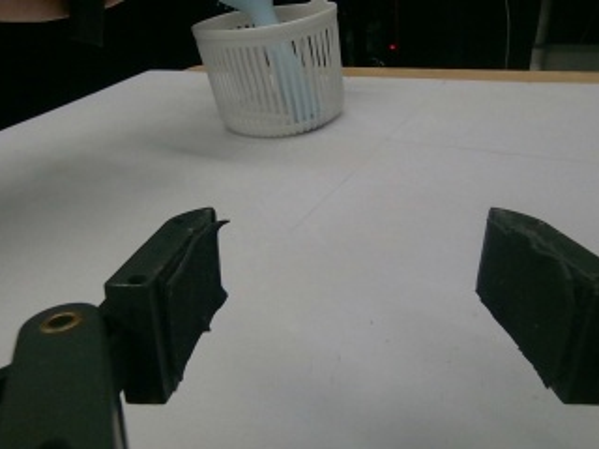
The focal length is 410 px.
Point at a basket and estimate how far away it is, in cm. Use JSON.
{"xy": [272, 64], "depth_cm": 32.0}
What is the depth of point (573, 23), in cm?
134.9
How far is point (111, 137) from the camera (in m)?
0.437
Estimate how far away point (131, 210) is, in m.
0.298
